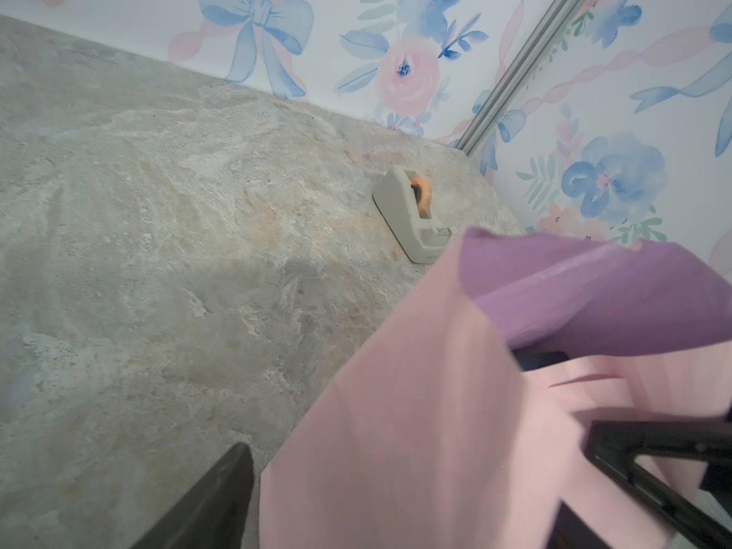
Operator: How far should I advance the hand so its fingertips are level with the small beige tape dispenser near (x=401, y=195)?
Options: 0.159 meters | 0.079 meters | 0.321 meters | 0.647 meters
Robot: 0.321 meters
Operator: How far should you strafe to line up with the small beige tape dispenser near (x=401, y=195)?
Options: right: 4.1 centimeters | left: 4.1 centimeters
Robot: right: 4.1 centimeters
